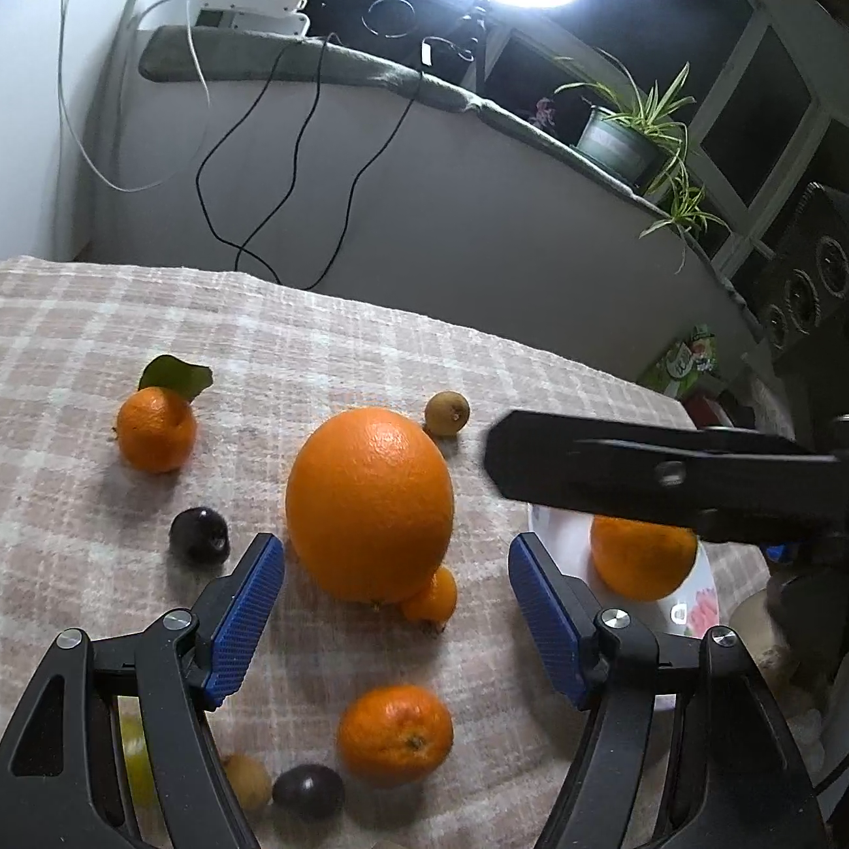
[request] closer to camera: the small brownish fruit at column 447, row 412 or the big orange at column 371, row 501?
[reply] big orange
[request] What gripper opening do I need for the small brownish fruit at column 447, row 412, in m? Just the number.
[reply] 0.027
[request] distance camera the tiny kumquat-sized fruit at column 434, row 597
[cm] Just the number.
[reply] 15.3
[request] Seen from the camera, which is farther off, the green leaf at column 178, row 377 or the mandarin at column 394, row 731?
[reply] green leaf
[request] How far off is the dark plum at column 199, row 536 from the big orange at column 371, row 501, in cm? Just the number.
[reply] 6.8
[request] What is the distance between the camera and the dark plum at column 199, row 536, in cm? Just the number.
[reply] 13.5
